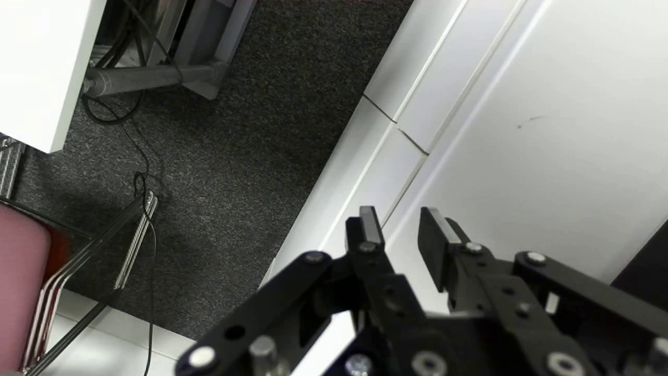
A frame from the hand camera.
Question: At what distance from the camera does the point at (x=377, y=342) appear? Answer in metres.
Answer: 0.092 m.

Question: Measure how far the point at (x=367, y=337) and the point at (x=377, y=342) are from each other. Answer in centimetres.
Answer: 0.4 cm.

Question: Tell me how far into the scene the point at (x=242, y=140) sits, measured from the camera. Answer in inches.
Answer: 47.6 in.

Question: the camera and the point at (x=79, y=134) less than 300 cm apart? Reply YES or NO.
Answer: YES.

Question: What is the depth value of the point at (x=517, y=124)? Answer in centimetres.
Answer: 30.7 cm.

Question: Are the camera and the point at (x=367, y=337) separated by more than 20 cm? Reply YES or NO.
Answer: NO.

